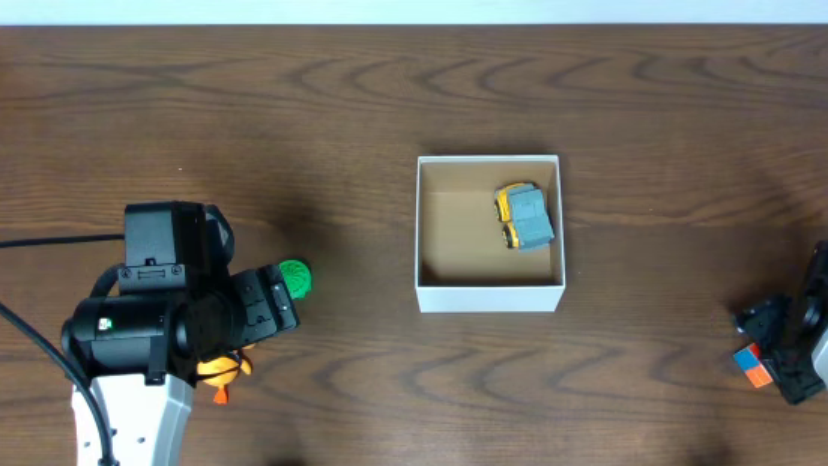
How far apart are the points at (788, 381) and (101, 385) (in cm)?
70.1
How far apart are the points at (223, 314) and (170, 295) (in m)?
0.109
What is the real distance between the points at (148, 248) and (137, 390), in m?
0.121
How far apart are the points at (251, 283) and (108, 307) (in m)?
0.178
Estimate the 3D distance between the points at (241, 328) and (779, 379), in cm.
59.7
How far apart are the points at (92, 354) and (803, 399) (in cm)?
73.5
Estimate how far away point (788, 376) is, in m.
0.781
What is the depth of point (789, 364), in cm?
74.8
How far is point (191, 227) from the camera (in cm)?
53.8
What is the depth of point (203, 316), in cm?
50.1
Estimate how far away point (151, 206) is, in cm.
51.1
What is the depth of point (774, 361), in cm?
78.2
